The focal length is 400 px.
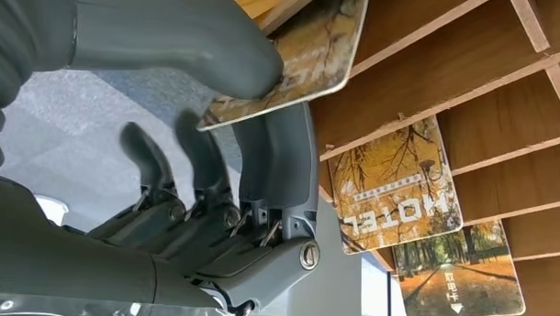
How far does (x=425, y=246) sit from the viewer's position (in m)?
0.209

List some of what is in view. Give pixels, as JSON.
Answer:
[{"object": "hotel card", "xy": [304, 50]}]

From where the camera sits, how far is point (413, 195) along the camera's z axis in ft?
0.541

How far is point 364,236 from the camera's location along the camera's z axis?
0.583ft

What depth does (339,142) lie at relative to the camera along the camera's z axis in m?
0.168

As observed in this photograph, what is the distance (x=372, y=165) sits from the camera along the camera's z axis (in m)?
0.179

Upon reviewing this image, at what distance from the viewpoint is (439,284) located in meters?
0.206

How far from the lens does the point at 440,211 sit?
0.516 ft
